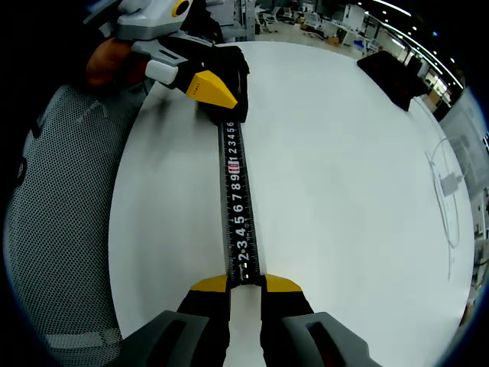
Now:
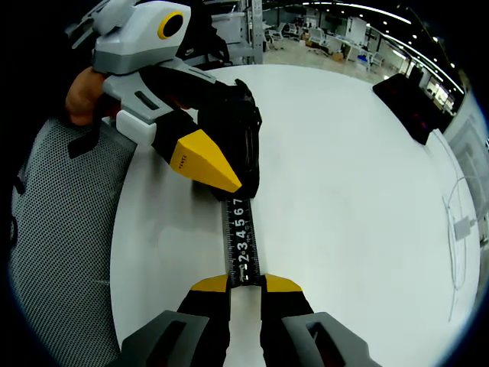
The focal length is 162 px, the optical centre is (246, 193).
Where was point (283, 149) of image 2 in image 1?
[271, 98]
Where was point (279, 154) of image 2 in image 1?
[268, 101]
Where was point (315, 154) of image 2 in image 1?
[298, 101]
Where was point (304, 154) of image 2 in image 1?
[289, 101]
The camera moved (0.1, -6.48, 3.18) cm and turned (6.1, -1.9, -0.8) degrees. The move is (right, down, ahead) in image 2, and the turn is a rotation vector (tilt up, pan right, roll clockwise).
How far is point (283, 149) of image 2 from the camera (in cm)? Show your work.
Same point in image 1: (271, 98)
Lens distortion: too large to triangulate
Depth by eye ≈ 19.1 cm
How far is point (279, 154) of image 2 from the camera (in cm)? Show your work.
Same point in image 1: (268, 101)
Lens distortion: too large to triangulate
Depth by eye ≈ 18.8 cm
